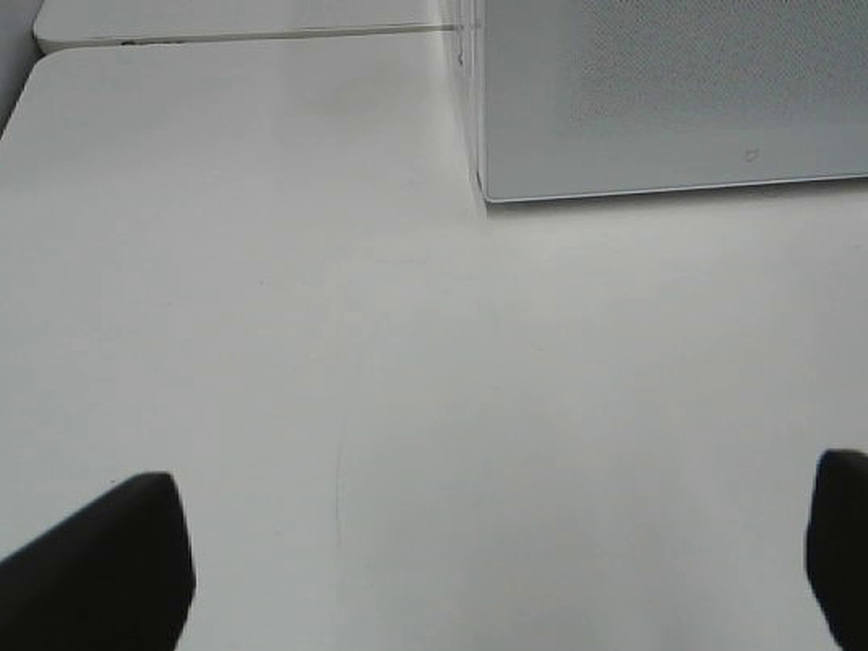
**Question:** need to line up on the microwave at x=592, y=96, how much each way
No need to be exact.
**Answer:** right 58 mm and up 47 mm

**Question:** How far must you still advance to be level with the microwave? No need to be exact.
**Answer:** 384 mm

